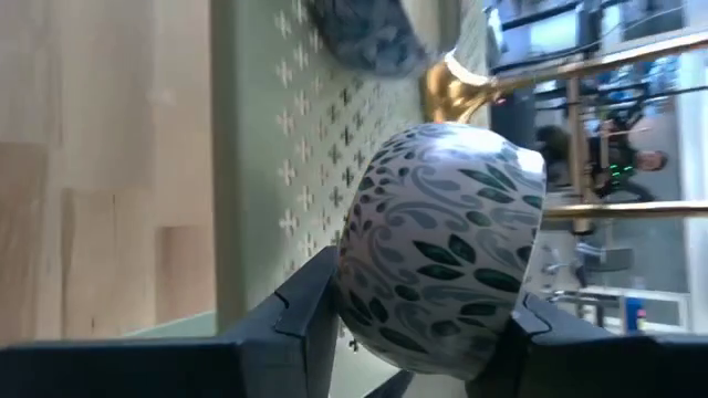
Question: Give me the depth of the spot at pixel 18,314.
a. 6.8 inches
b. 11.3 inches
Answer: a

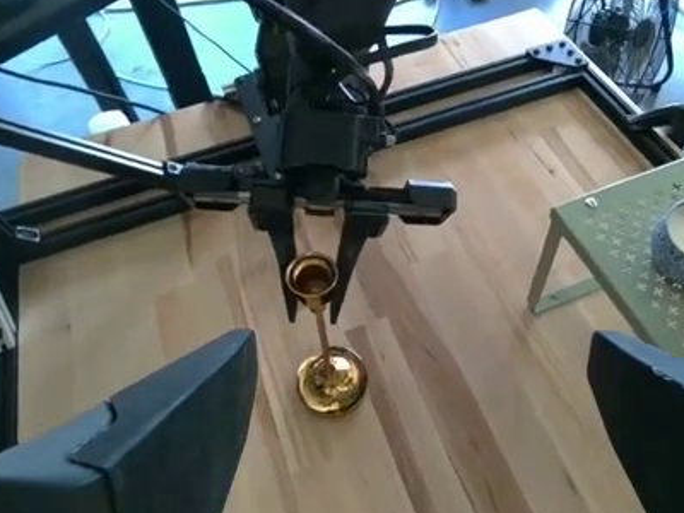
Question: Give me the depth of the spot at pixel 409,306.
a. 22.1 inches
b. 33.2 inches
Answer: a

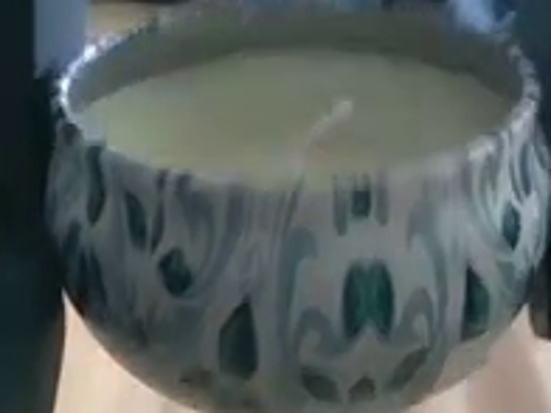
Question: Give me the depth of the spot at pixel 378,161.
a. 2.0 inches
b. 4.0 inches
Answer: b

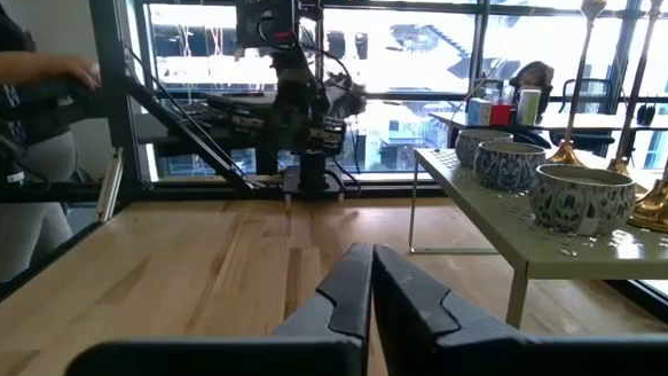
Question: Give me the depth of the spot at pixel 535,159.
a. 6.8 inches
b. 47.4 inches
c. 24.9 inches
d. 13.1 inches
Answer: d

